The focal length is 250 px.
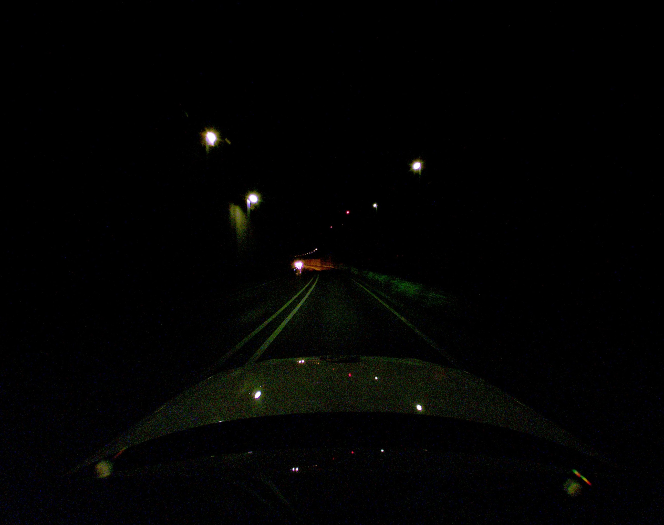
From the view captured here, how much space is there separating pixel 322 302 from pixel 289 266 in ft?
119

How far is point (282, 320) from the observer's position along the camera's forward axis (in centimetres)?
628

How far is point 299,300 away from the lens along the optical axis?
379 inches

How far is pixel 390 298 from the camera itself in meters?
9.58

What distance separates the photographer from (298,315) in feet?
22.5

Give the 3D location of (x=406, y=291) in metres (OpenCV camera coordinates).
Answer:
(2.56, 1.10, 9.11)

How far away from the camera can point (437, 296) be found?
654 cm

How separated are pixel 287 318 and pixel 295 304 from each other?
216 cm

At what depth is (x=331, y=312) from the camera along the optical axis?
733 cm

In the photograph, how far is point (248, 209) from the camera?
2120cm

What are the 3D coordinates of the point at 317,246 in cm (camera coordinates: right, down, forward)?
(-418, -321, 5491)

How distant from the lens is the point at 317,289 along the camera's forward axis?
1372cm

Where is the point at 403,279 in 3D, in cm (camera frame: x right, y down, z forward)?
(264, 73, 977)

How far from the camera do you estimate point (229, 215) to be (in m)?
17.2
